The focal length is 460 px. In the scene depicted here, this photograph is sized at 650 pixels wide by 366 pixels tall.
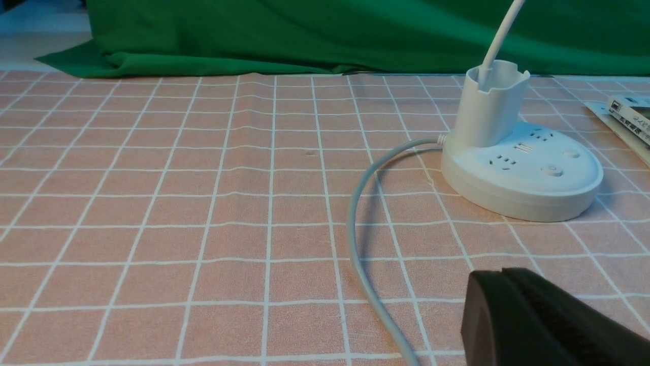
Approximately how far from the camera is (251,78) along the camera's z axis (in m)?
0.561

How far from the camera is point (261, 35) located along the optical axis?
1.862ft

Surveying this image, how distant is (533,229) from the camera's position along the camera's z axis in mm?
361

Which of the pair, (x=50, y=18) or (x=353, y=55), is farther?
(x=50, y=18)

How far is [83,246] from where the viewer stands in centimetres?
32.5

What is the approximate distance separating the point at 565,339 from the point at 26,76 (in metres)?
0.642

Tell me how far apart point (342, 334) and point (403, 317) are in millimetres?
41

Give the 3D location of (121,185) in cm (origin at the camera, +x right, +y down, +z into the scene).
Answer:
(-17.2, -0.2, 38.6)

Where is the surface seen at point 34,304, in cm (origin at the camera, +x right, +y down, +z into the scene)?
(-17.9, 7.1, 28.2)

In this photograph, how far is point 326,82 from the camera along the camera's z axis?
56.6 centimetres

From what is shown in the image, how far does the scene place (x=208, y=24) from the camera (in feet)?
1.829

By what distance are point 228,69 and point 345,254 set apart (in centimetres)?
33.5

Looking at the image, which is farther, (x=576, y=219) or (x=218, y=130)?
(x=218, y=130)

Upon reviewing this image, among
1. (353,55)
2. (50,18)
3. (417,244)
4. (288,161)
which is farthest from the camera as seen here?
(50,18)

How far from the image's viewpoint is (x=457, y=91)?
55.9cm

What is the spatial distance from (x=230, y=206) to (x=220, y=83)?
0.785 feet

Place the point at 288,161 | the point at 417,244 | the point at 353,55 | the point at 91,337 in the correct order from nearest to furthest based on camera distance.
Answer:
the point at 91,337, the point at 417,244, the point at 288,161, the point at 353,55

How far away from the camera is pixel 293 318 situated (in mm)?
282

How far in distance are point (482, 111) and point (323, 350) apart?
229 mm

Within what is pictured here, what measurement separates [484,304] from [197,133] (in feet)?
1.311

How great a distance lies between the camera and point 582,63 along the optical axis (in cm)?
60.9

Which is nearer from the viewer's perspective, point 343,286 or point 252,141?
point 343,286

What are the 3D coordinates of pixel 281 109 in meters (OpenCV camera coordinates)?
(-0.051, -0.087, 0.504)
